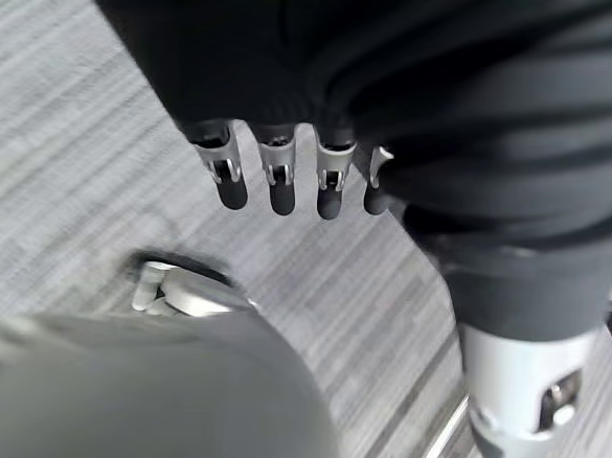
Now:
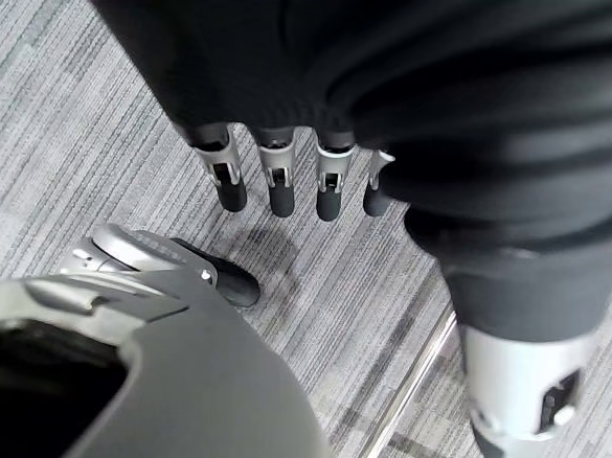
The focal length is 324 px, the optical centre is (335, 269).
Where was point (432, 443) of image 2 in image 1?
out of view
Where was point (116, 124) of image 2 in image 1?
hidden
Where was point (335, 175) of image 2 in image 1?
on the gripper
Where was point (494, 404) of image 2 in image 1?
on the gripper
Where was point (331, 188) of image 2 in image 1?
on the gripper
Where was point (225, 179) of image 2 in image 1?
on the gripper
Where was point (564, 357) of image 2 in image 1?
on the gripper
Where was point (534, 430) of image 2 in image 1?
on the gripper
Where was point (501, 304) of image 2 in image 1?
on the gripper
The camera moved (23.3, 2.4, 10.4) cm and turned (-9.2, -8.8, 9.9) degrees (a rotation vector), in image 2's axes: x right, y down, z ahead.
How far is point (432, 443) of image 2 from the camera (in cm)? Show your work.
In image 1: out of view, so can't triangulate
Depth by eye ≈ 75.4 cm
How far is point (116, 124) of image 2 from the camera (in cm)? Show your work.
In image 1: hidden, so can't triangulate
Depth by eye ≈ 51.9 cm
